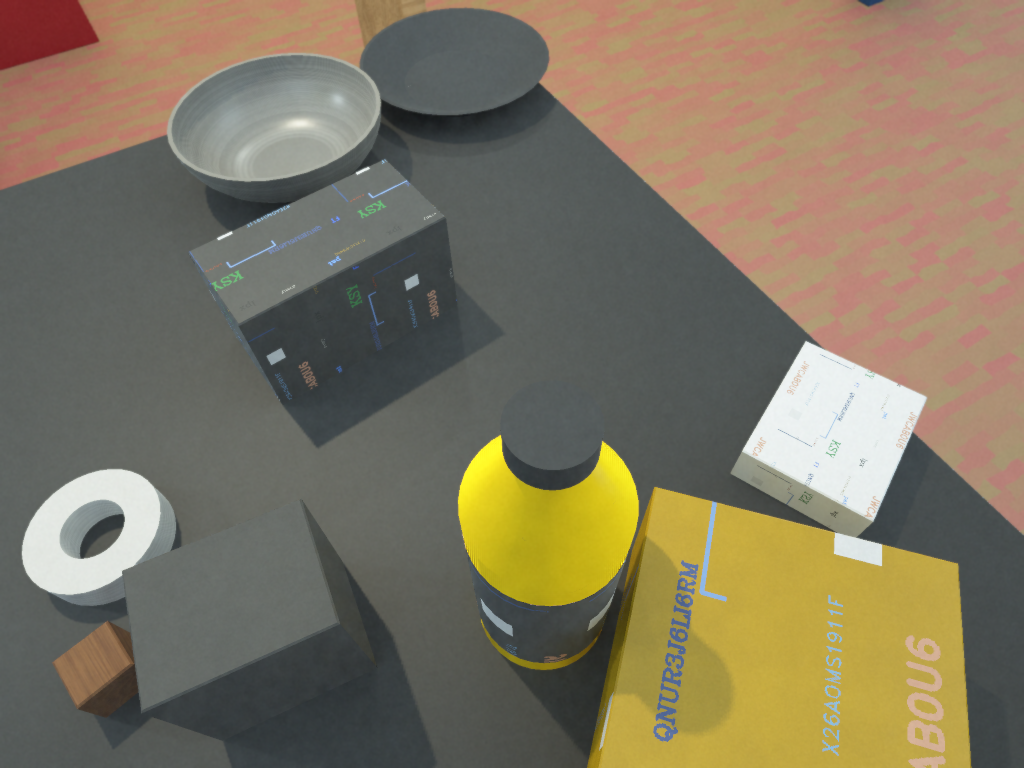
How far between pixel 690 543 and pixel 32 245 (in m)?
0.497

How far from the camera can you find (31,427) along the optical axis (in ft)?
1.332

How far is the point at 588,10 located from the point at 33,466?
89.03 inches

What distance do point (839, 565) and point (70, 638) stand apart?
35.8 centimetres

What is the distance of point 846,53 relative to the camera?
2.037 metres

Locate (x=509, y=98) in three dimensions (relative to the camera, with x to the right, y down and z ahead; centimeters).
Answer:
(-0.2, -22.8, 54.7)

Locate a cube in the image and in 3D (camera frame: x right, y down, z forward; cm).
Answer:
(100,670), at (-18.2, 12.7, 30.3)

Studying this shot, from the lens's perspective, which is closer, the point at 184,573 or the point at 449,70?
the point at 184,573

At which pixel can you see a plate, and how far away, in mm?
[455, 61], 605 mm

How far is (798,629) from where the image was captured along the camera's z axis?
25.8 centimetres

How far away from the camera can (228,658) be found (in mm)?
254

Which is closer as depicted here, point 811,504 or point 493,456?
point 493,456

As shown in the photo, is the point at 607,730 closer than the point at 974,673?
Yes

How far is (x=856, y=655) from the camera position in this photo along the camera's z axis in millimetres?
252

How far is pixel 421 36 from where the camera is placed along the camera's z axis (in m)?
0.612

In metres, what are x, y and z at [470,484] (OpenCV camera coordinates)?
(-0.014, 0.035, 0.236)

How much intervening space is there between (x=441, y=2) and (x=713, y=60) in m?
0.907

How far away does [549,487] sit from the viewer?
7.79 inches

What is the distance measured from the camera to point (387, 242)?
0.378 metres
